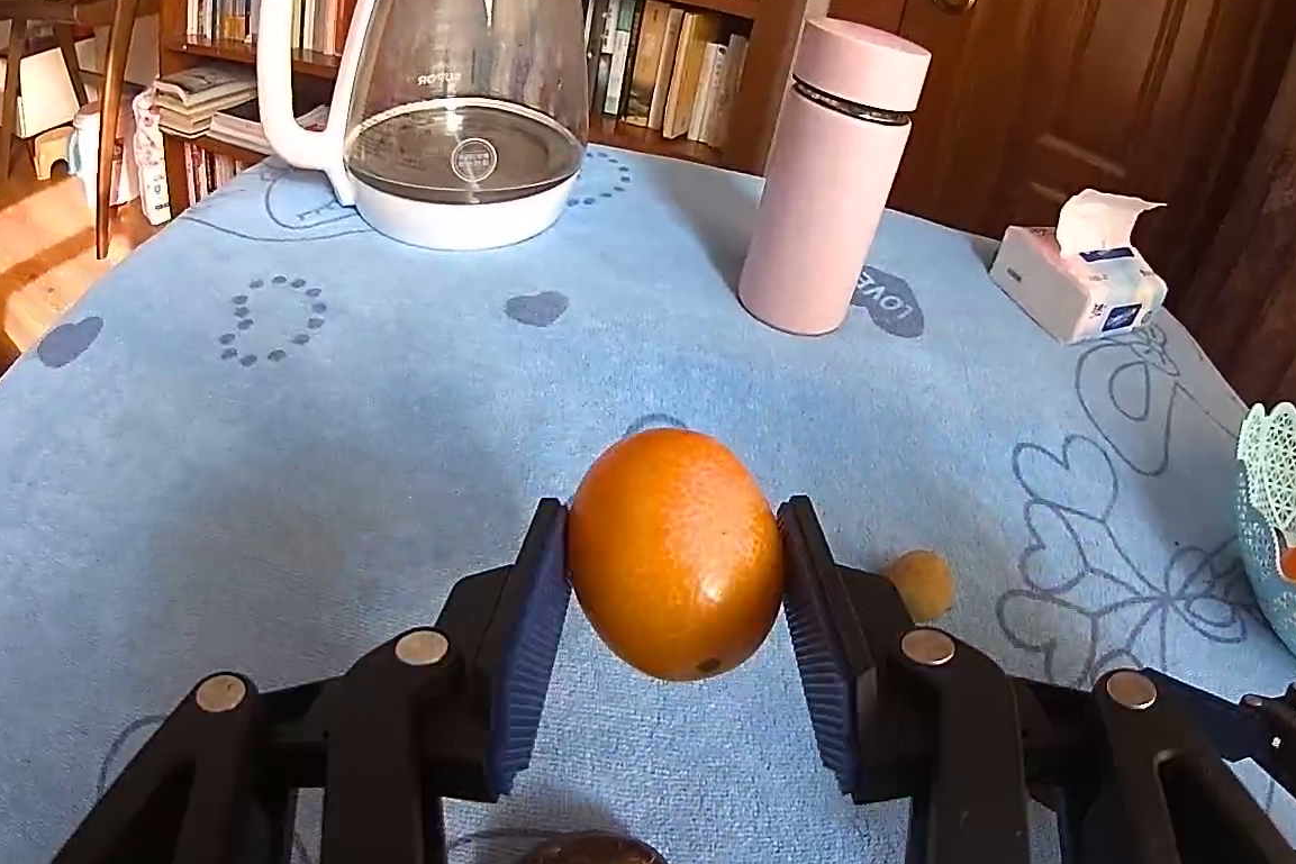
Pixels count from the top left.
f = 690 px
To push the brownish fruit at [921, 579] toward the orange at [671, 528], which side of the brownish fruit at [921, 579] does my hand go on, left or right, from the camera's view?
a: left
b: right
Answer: b
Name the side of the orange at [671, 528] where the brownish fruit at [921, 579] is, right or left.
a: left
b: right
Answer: b
